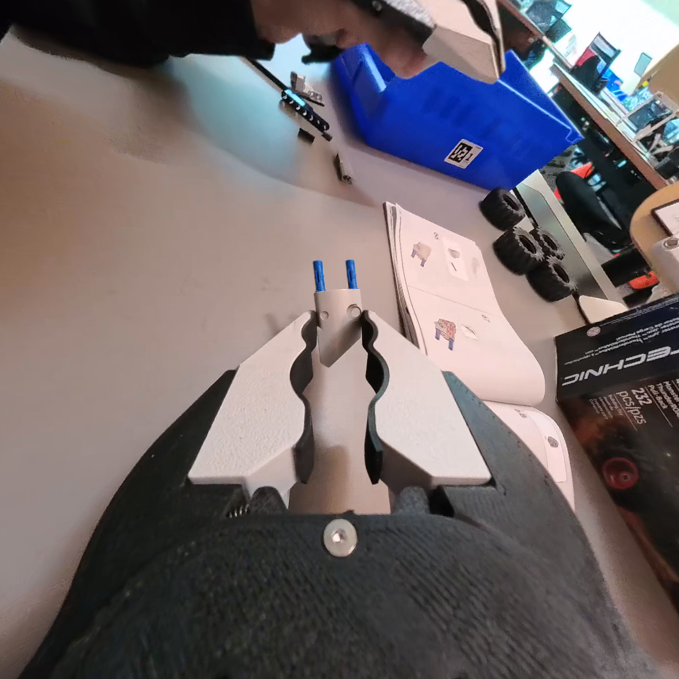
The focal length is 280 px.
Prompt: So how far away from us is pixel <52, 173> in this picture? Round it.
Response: About 15 cm.

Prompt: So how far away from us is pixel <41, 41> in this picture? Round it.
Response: About 19 cm.

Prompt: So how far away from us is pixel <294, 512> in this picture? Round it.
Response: About 13 cm.

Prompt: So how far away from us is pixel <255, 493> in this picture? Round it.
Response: About 6 cm.

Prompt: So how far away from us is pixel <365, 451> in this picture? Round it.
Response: About 15 cm.

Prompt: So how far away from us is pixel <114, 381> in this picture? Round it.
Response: About 13 cm.

